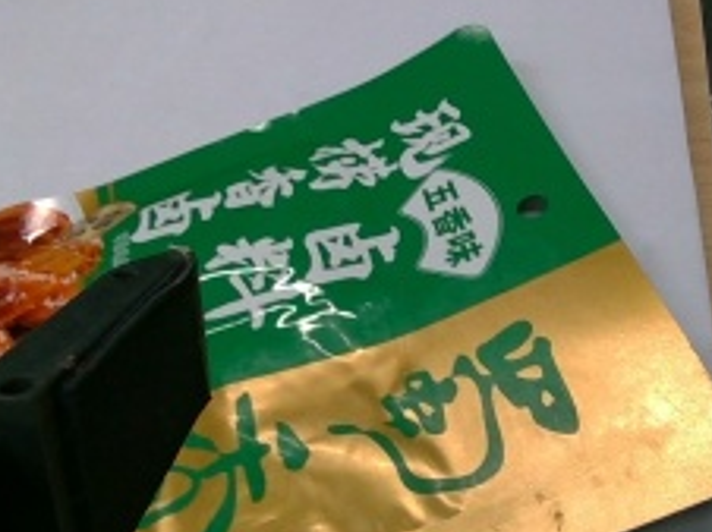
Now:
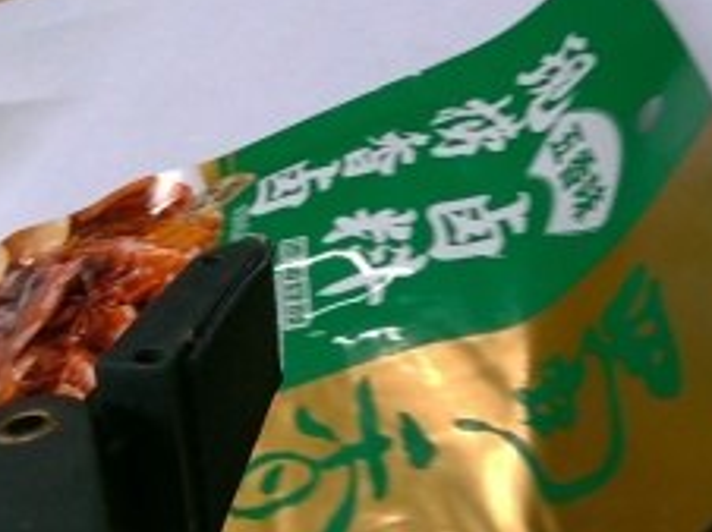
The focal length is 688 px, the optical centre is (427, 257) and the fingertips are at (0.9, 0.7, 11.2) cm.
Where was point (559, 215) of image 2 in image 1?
[431, 255]
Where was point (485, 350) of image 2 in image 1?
[357, 365]
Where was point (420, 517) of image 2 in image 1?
[296, 514]
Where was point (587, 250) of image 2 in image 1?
[462, 291]
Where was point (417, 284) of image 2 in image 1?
[295, 307]
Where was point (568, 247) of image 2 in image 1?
[441, 284]
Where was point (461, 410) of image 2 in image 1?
[334, 417]
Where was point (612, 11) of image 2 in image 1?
[483, 87]
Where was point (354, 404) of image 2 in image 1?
[233, 417]
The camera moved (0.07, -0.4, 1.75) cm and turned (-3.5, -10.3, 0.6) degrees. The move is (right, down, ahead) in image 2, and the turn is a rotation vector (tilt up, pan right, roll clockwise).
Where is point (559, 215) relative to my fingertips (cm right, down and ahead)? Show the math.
Same point in image 1: (431, 255)
Lens distortion: small
Without the rotation = (431, 255) rotated by (3.5, 10.3, -0.6) degrees = (556, 212)
Shift in x = 556 - 559 = -3 px, too small to triangulate
Depth ≈ 15.2 cm
Right of the camera = (x - centre x) · depth / focal length = (559 - 427) · 15.2 / 688 = 2.9 cm
Down from the camera = (y - centre y) · depth / focal length = (215 - 257) · 15.2 / 688 = -0.9 cm
Offset = (right, down, depth) - fingertips = (2.9, -0.9, 15.2) - (0.9, 0.7, 11.2) = (2.0, -1.6, 4.0) cm
Between the fingers? no
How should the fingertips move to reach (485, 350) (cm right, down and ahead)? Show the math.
Same point in image 1: (357, 365)
Lens distortion: small
Without the rotation = (357, 365) rotated by (3.5, 10.3, -0.6) degrees = (482, 322)
Shift in y = 322 - 350 = -28 px
Pixels from centre = 322 - 257 = 65 px
Depth = (focal length · move down - pixels from centre · move ahead) / shift = (688 · (-0.4) - 65 · 1.75) / (-28) = (-275.2 - 113.75) / (-28) = -388.95 / (-28) = 13.9 cm
Right of the camera = (x - centre x) · depth / focal length = (485 - 427) · 13.9 / 688 = 1.2 cm
Down from the camera = (y - centre y) · depth / focal length = (350 - 257) · 13.9 / 688 = 1.9 cm
Offset = (right, down, depth) - fingertips = (1.2, 1.9, 13.9) - (0.9, 0.7, 11.2) = (0.3, 1.2, 2.7) cm
Between the fingers? no
